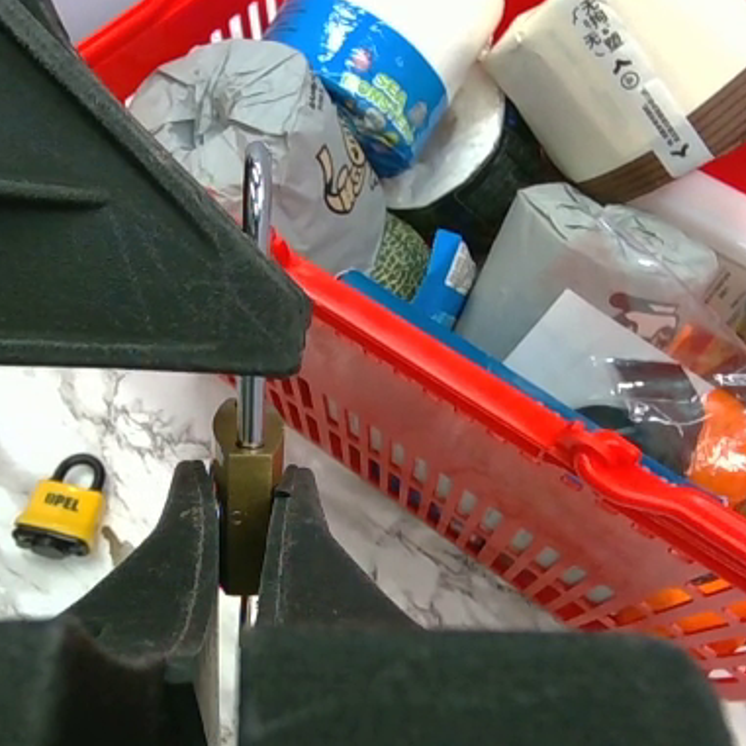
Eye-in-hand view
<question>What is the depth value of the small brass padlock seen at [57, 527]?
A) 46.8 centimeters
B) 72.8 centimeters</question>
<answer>A</answer>
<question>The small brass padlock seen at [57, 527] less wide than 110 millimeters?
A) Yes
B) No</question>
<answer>A</answer>
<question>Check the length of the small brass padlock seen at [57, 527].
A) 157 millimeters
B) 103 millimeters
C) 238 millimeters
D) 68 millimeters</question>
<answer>D</answer>
